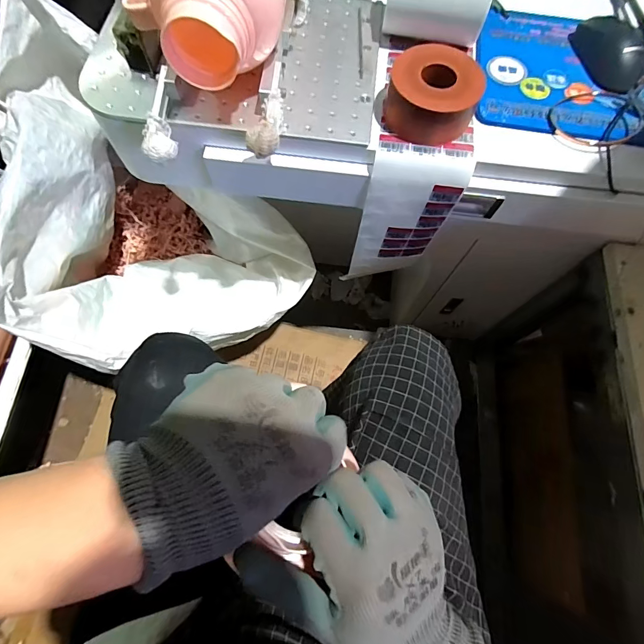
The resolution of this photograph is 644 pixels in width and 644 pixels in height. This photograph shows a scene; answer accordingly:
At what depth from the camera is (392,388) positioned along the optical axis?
39.9 cm

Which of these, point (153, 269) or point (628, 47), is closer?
point (628, 47)

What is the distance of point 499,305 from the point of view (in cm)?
83.6

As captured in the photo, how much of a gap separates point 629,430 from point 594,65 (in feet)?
1.46

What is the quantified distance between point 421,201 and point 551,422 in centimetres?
53.9

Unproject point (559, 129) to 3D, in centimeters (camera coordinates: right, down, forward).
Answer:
(27.4, -22.2, 43.5)

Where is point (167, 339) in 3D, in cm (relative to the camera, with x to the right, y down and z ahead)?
(-18.6, 2.0, 45.2)

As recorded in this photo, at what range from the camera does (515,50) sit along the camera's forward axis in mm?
478

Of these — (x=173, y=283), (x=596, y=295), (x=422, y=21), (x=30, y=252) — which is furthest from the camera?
(x=173, y=283)

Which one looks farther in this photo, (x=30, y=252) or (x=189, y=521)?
(x=30, y=252)

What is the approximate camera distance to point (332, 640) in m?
0.23

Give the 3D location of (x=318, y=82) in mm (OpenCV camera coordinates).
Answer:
(-4, -280, 437)

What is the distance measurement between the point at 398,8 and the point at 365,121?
0.459 ft

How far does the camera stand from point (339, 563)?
21.9 centimetres

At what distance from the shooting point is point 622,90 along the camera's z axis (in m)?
0.45

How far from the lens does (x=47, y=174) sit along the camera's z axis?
0.62m

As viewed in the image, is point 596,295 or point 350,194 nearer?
point 350,194

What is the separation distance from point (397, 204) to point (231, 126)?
0.21 metres

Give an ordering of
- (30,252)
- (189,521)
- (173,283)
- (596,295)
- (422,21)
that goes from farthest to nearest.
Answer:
(173,283) → (30,252) → (596,295) → (422,21) → (189,521)

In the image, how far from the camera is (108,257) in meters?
1.01

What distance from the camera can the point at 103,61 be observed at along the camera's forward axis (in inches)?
17.04

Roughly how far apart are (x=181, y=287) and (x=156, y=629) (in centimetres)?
55.8

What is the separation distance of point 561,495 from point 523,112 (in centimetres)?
62.7
